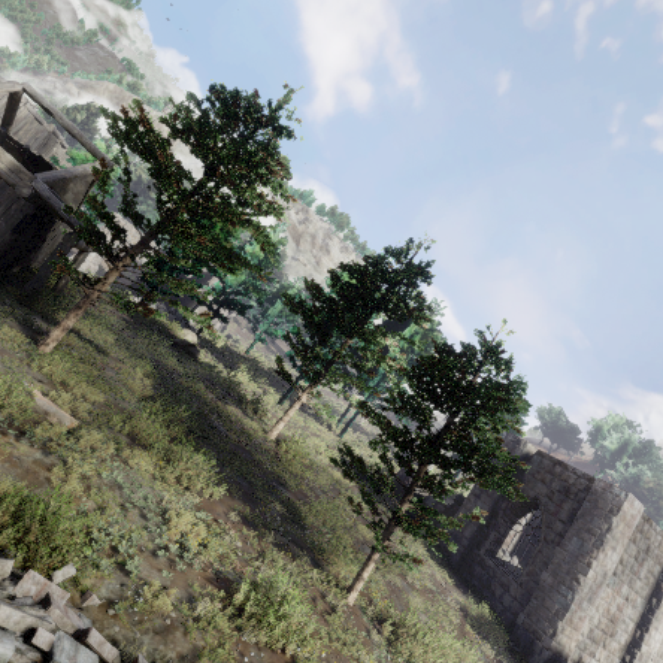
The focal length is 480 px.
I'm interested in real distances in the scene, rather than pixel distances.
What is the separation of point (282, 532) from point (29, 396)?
23.5 ft

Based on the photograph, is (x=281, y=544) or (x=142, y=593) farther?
(x=281, y=544)

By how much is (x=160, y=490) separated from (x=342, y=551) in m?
5.29

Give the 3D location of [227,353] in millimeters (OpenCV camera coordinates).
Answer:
(-7869, 1445, 37561)

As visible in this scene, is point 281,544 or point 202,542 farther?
point 281,544

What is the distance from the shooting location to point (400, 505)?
12654mm

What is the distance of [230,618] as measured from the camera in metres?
9.01

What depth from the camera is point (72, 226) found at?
18.1m

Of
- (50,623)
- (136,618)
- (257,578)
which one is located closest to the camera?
(50,623)

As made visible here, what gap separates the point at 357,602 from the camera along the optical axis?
12.7 meters

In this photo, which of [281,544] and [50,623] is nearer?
[50,623]

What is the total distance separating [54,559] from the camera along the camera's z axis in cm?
746

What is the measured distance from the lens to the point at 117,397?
48.4 ft

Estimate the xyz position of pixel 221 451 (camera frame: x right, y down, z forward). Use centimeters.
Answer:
(-355, 383, 1642)

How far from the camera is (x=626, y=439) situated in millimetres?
76130

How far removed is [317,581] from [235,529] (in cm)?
236

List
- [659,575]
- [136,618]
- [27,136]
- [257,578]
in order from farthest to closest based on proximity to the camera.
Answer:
[27,136], [659,575], [257,578], [136,618]

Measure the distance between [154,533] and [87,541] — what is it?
1.99 metres

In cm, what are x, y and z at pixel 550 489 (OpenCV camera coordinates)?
(910, 639, 2021)

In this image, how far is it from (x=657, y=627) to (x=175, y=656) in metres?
20.6

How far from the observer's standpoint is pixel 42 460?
9673 mm

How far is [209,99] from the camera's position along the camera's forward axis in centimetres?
1424

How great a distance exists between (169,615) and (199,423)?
29.7ft
